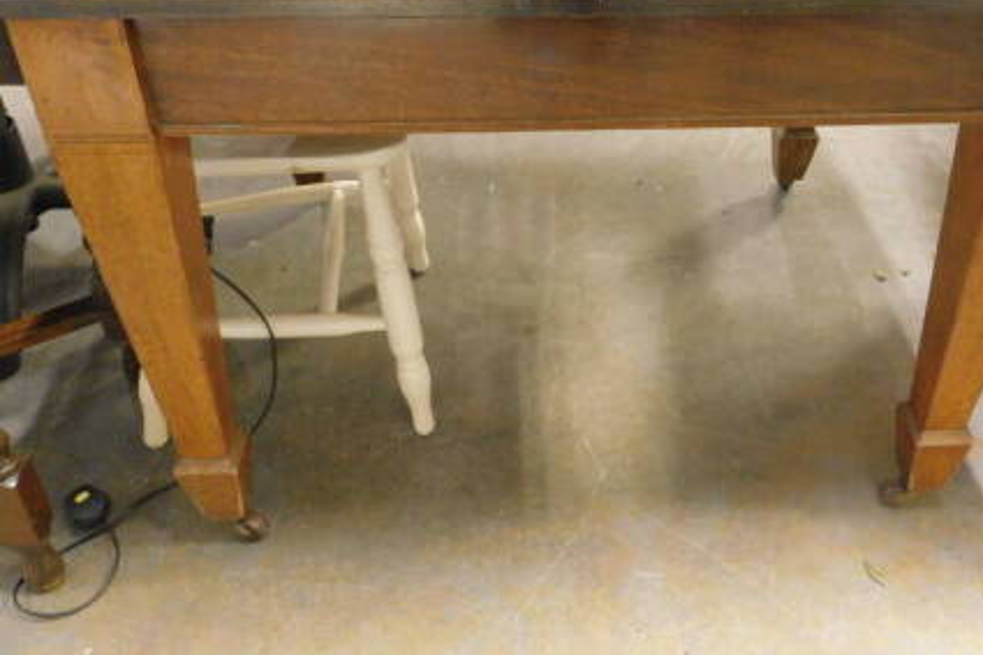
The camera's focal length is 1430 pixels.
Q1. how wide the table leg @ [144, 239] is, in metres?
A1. approximately 0.12 metres

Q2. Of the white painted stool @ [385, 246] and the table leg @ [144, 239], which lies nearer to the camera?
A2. the table leg

